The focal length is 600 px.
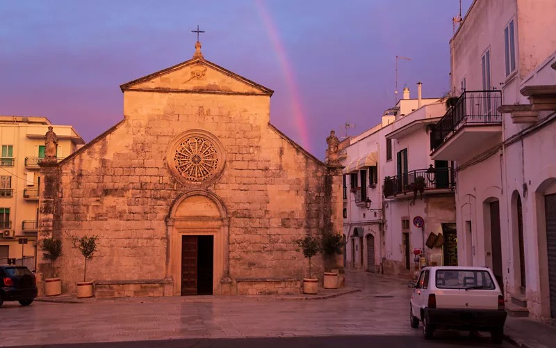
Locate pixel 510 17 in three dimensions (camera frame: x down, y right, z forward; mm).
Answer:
(-4011, 5977, 15367)

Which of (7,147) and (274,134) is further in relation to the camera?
(7,147)

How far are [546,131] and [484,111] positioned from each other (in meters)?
4.70

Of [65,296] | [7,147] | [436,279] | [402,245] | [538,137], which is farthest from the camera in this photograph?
[7,147]

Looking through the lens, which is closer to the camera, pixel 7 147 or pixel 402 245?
pixel 402 245

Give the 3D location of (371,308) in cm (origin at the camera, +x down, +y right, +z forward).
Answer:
(407, 283, 1808)

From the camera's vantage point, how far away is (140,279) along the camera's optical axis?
23234mm

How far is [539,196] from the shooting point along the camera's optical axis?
14023mm

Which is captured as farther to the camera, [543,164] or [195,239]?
[195,239]

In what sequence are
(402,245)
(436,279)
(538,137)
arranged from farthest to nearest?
(402,245)
(538,137)
(436,279)

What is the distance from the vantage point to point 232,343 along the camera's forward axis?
11.1 m

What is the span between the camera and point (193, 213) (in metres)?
24.1

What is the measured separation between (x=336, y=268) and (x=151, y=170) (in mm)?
8476

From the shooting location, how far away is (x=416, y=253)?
86.2 ft

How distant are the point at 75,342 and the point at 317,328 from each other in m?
5.11

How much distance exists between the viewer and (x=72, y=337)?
1202cm

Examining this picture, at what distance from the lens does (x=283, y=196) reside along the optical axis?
24.6m

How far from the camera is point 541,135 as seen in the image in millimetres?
13469

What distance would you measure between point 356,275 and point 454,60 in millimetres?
17346

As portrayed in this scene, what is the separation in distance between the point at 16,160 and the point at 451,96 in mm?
37847

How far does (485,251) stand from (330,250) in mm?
7120

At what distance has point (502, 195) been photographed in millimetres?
16562

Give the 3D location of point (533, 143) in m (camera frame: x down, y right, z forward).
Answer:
(-0.73, 6.00, 14.04)
